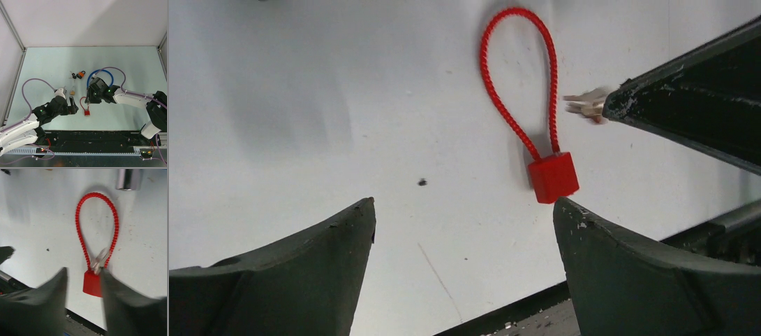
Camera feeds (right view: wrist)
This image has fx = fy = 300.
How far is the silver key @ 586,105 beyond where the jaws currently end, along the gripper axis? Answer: 117 mm
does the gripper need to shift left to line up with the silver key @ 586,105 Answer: No
